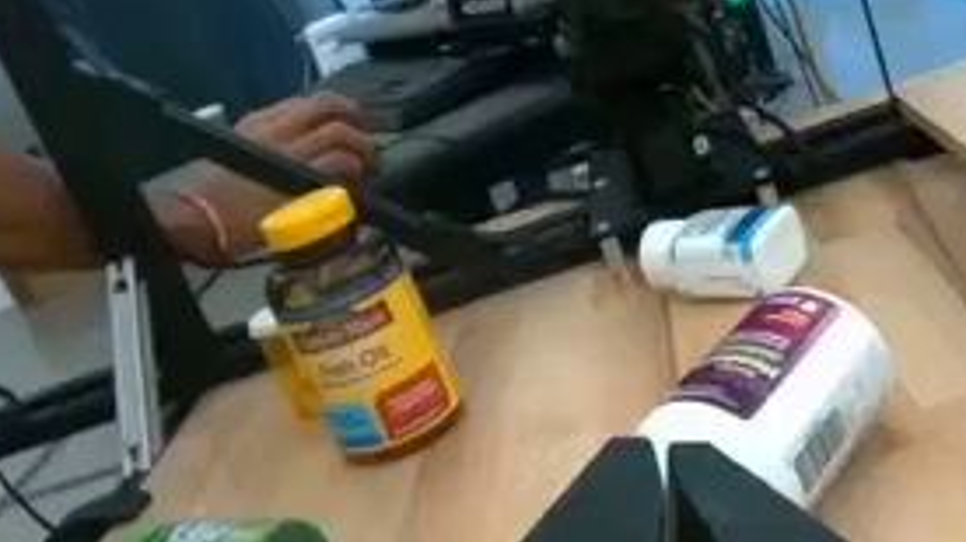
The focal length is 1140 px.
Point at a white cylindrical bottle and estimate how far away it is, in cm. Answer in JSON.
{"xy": [775, 400], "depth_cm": 38.9}
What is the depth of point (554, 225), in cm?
79.8
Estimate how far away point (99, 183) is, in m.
0.749
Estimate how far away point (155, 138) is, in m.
0.746
